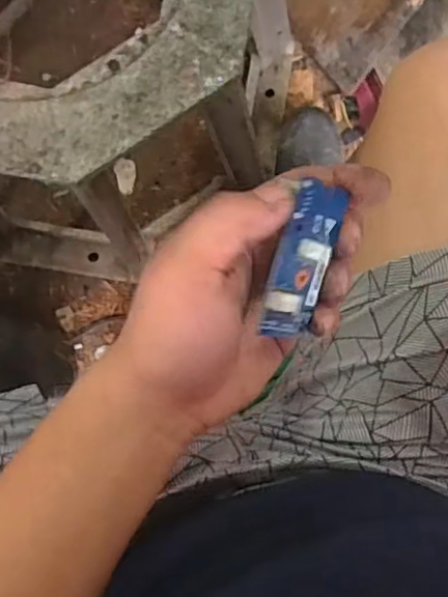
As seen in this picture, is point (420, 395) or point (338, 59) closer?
point (420, 395)

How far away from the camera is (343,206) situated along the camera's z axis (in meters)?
0.264

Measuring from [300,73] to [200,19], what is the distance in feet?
1.276

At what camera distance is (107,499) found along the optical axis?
0.857 ft

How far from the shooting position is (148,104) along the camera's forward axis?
0.511 m

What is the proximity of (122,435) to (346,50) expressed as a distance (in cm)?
73.7

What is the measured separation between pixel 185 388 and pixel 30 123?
33.7 cm

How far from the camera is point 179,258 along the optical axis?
227mm

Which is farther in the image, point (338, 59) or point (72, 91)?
point (338, 59)

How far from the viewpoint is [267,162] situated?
83.8cm

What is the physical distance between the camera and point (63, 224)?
2.895ft

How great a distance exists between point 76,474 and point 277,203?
0.136 metres

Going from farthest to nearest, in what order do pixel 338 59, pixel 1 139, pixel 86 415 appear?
pixel 338 59
pixel 1 139
pixel 86 415

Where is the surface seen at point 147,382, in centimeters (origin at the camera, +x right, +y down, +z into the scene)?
(-3.0, 3.4, 24.7)

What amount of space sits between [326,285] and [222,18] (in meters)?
0.335

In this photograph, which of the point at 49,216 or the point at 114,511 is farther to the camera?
the point at 49,216

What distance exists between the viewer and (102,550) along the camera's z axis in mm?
276

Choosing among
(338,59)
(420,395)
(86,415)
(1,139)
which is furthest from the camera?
(338,59)

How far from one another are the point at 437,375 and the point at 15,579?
26.1 cm

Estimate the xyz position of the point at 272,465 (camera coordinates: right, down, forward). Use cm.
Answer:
(3.1, 10.6, 38.1)

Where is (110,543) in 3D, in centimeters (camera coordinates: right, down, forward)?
(-5.0, 11.0, 27.6)

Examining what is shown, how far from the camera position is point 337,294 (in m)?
0.271

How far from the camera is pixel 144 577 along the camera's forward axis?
324 millimetres
